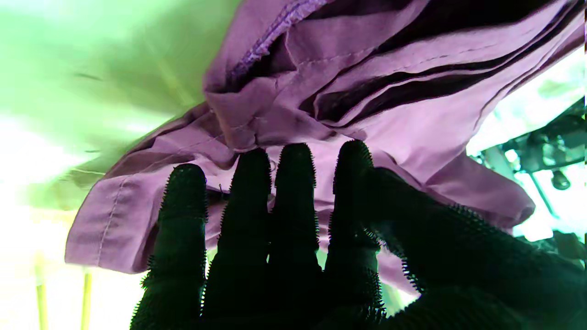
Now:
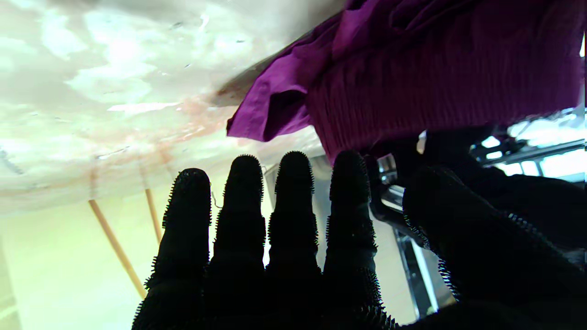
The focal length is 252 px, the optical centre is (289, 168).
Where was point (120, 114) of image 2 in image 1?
out of view
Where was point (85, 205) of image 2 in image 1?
out of view
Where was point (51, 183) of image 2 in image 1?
out of view
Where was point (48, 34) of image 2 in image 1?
out of view
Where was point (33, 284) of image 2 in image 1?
out of view
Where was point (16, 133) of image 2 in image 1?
out of view
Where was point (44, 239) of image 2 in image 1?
out of view
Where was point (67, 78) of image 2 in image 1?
out of view
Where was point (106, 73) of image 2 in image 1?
out of view
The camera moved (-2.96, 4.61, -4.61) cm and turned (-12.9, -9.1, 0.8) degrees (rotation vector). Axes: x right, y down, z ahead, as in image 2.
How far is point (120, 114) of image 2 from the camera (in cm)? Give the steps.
Match in image 1: out of view, so can't triangulate
Depth by eye: about 18.6 cm
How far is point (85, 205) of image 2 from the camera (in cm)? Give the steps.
Match in image 1: out of view, so can't triangulate
Depth by eye: about 46.7 cm
